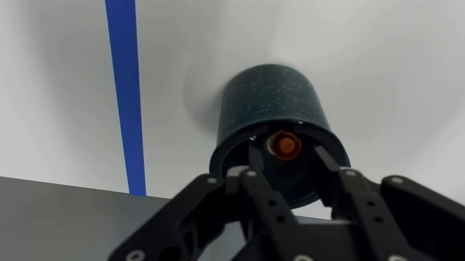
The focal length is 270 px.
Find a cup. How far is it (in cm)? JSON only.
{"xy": [272, 96], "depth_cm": 19.5}
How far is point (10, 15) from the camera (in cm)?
21.8
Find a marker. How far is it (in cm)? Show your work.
Location: (286, 145)
Edges: (272, 135), (296, 156)
Span in the image = sqrt((296 - 272)^2 + (156 - 135)^2) = 32 px
Actual span ≈ 2.0 cm
Distance = focal length * actual span / span in the image = 270 * 2.0 / 32 = 16.9 cm
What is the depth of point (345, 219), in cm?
10.3
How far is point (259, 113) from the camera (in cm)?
18.1
